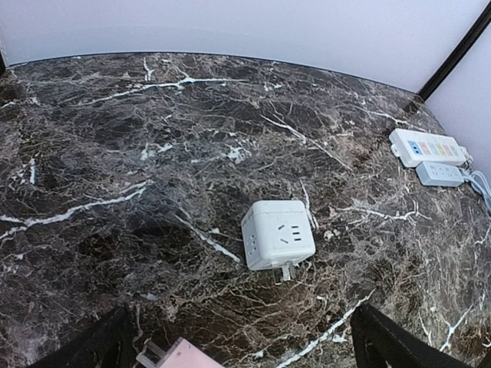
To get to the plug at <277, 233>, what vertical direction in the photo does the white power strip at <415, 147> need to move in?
Down
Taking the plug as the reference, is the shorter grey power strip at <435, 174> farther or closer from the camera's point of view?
Farther
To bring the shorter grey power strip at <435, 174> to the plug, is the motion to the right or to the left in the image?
Left
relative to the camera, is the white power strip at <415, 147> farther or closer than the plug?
Farther
